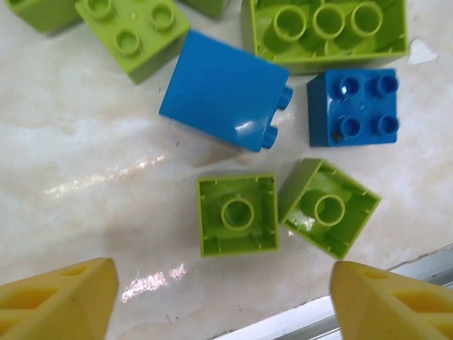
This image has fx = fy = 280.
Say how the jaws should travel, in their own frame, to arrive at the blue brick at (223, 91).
1 mm left / 54 mm up / 31 mm forward.

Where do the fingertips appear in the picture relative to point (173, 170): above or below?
Below.

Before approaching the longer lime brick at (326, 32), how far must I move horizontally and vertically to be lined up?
43 mm right / 74 mm up.

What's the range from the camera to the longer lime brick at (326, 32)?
Roughly 117 mm.

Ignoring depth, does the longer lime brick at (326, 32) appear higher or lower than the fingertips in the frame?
Higher.

